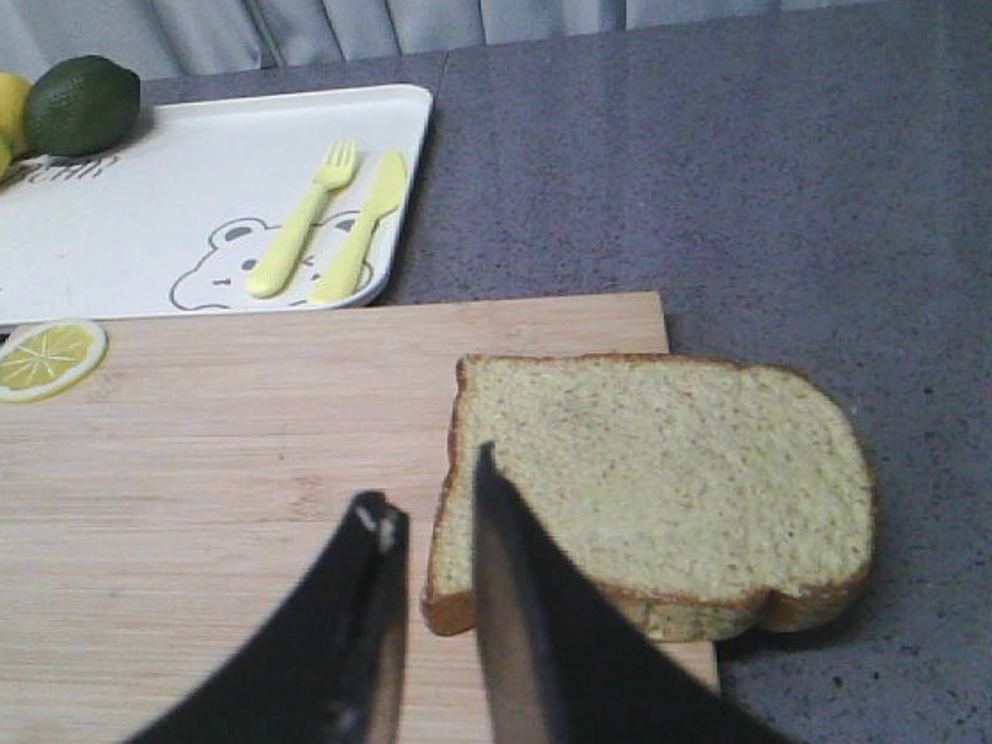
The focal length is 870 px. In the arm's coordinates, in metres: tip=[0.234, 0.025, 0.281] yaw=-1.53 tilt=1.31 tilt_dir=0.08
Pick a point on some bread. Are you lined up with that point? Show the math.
Bread: at (701, 483)
Where the gripper would land, going straight down: below the picture
Error right in the picture ~ 0.068 m
Error up in the picture ~ 0.131 m
Picture right, in the arm's axes = (cos(yaw), sin(yaw)) = (cos(-1.53), sin(-1.53)) = (0.041, -0.999)
Picture up, in the arm's axes = (-sin(yaw), cos(yaw)) = (0.999, 0.041)
Move = error right * picture right + error up * picture up = 0.068 * (0.041, -0.999) + 0.131 * (0.999, 0.041) = (0.134, -0.063) m
New position = tip + move = (0.234, 0.025) + (0.134, -0.063) = (0.368, -0.038) m
Length of the move = sqrt(0.134**2 + (-0.063)**2) = 0.148 m
Lined up (within 0.02 m)? 0.148 >= 0.02, so no
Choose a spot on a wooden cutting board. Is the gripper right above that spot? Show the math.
Wooden cutting board: at (87, 544)
Where the gripper would land, going straight down: below the picture
Error right in the picture ~ -0.161 m
Error up in the picture ~ 0.148 m
Picture right, in the arm's axes = (cos(yaw), sin(yaw)) = (cos(-1.53), sin(-1.53)) = (0.041, -0.999)
Picture up, in the arm's axes = (-sin(yaw), cos(yaw)) = (0.999, 0.041)
Move = error right * picture right + error up * picture up = -0.161 * (0.041, -0.999) + 0.148 * (0.999, 0.041) = (0.141, 0.167) m
New position = tip + move = (0.234, 0.025) + (0.141, 0.167) = (0.375, 0.192) m
Length of the move = sqrt(0.141**2 + 0.167**2) = 0.219 m
Lined up (within 0.02 m)? 0.219 >= 0.02, so no
